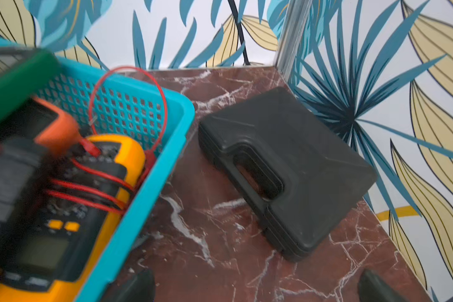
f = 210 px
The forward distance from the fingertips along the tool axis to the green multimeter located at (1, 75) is 14 cm.
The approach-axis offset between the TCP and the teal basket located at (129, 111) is 22 cm.
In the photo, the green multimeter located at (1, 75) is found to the left of the gripper.
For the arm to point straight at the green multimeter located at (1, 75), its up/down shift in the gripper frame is 6 cm up.
